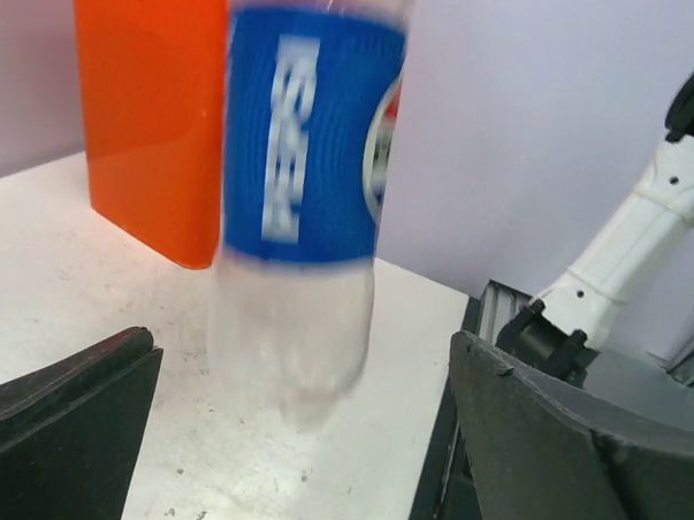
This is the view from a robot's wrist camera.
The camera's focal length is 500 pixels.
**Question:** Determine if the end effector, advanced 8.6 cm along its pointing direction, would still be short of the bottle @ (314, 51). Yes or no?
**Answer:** No.

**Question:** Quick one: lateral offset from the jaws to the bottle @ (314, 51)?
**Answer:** Right by 0.4 cm.

